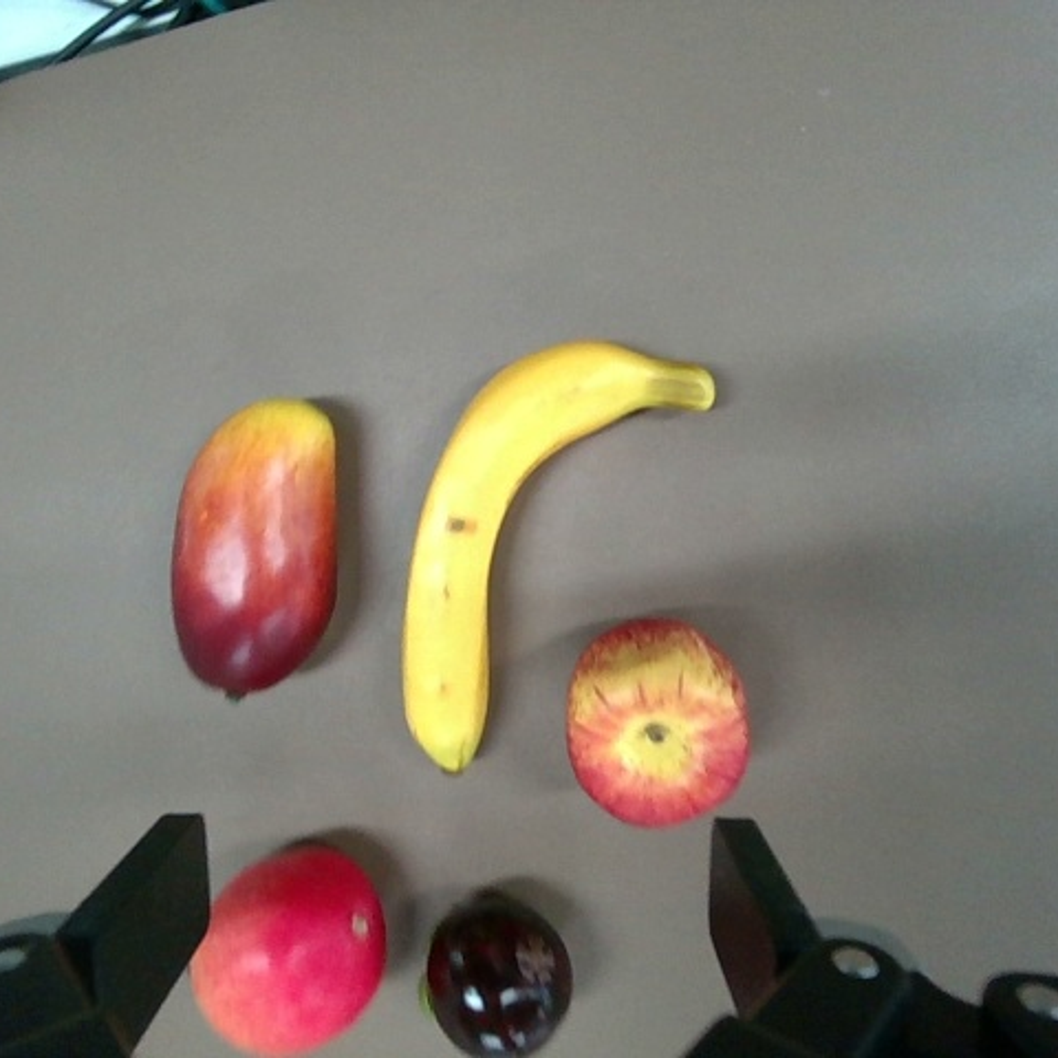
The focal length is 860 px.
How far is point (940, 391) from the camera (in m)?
0.334
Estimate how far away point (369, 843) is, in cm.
38.6
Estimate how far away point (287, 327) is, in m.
0.368
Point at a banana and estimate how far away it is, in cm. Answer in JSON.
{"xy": [472, 554], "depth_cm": 32.9}
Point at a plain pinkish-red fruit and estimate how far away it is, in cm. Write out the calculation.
Pixel: (289, 951)
Opposite edges: (197, 1004), (379, 905)
Size in pixels = √((379 - 197)² + (1004 - 905)²) = 207 px
Physical size ≈ 7.9 cm
Depth = focal length · physical size / size in pixels = 860 · 7.9 / 207 = 32.8 cm
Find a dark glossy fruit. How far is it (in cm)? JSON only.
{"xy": [499, 977], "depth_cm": 33.1}
